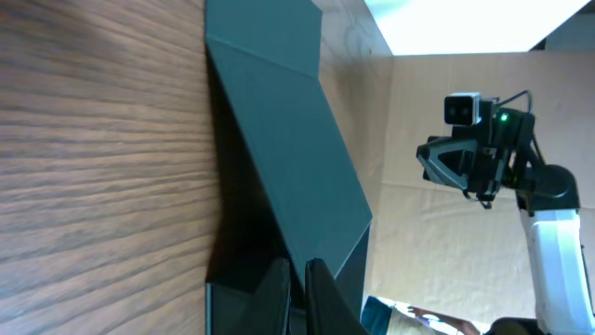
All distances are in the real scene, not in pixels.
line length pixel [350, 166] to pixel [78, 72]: 11.0 inches.
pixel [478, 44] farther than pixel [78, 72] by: 26.2 inches.
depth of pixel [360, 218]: 12.4 inches.
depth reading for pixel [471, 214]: 36.3 inches.
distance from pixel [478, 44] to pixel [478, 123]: 20.3 inches.
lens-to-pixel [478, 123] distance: 16.2 inches.
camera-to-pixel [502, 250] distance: 35.5 inches.
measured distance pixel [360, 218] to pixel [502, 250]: 32.5 inches.
